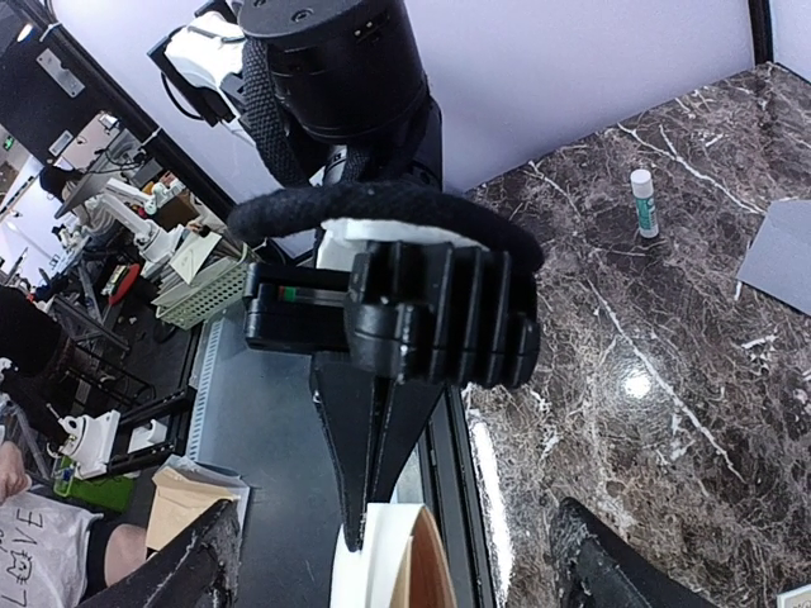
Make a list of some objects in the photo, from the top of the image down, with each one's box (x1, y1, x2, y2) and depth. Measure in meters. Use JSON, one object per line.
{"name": "glue stick", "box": [631, 170, 659, 238], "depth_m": 0.396}
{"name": "cardboard box", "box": [152, 190, 199, 231], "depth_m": 1.250}
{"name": "green plastic basket", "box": [152, 247, 248, 331], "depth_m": 0.802}
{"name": "cardboard box", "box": [147, 456, 250, 551], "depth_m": 0.565}
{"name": "green box", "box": [53, 457, 134, 513], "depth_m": 1.790}

